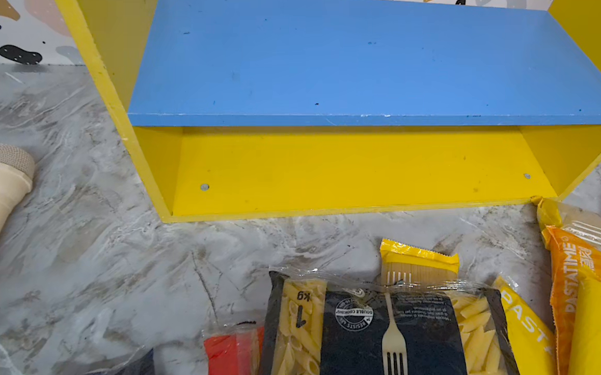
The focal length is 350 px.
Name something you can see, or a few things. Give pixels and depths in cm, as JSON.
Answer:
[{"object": "red-ended spaghetti pack", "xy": [229, 370], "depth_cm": 26.7}]

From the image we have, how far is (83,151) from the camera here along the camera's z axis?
1.528ft

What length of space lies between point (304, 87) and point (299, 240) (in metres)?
0.157

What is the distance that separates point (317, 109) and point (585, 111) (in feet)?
0.902

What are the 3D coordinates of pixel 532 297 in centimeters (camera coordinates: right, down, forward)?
(26.3, 11.7, 35.7)

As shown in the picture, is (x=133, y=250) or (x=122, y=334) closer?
(x=122, y=334)

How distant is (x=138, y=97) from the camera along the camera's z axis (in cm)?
30.9

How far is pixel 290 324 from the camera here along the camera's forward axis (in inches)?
10.51

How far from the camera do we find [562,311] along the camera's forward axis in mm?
316

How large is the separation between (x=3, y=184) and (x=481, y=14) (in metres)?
0.556

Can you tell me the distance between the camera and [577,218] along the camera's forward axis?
38.0 centimetres

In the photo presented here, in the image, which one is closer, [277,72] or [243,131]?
[277,72]

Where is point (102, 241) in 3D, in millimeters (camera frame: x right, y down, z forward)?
(-201, 54, 393)

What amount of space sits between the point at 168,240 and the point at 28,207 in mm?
153

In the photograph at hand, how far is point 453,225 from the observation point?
1.350 feet

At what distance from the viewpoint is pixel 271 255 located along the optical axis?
385mm

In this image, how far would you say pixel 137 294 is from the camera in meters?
0.360

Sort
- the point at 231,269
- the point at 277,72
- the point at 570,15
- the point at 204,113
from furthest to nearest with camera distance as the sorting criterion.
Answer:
the point at 570,15
the point at 231,269
the point at 277,72
the point at 204,113
